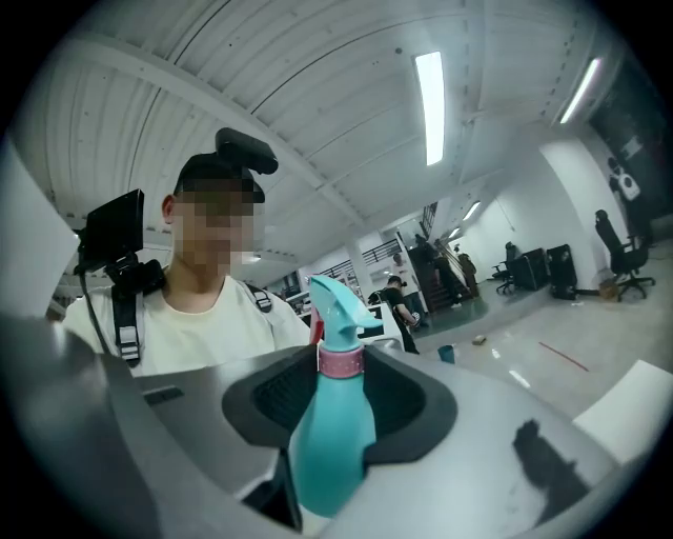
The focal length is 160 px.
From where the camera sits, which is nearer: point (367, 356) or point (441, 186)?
point (367, 356)

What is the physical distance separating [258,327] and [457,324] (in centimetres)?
371.7

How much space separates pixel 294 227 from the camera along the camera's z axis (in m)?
2.833

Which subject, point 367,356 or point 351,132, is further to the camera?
point 351,132

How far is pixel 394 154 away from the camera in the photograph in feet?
5.993

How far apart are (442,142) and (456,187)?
1981 millimetres

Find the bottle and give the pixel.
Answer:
[331,443]

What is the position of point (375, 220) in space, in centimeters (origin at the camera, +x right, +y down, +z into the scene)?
(78.0, -110.8, 337.8)

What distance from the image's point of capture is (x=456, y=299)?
395.8 cm

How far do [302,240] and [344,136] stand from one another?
230.3 cm

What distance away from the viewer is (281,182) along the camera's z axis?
176.0cm

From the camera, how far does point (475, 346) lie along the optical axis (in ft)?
6.773

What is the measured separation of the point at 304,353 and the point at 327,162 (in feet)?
6.980

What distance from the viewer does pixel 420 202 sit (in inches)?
119.61

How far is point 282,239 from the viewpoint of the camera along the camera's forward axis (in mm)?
3044

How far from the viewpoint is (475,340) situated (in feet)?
7.175

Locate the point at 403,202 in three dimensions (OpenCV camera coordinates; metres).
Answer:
(1.359, -1.477, 3.165)

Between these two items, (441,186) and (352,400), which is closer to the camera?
(352,400)
